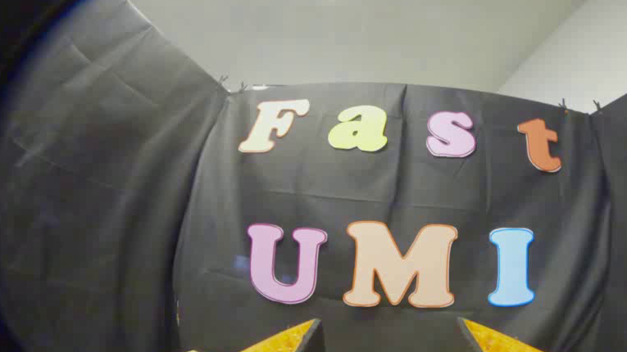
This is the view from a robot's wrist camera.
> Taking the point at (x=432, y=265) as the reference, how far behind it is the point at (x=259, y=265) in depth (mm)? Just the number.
189
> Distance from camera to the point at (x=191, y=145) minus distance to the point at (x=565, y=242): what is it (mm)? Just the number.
624
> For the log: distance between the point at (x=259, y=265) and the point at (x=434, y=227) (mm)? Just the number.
635
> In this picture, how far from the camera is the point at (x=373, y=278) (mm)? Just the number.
774
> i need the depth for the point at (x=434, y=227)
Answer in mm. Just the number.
778
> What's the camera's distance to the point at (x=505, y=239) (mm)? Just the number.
682
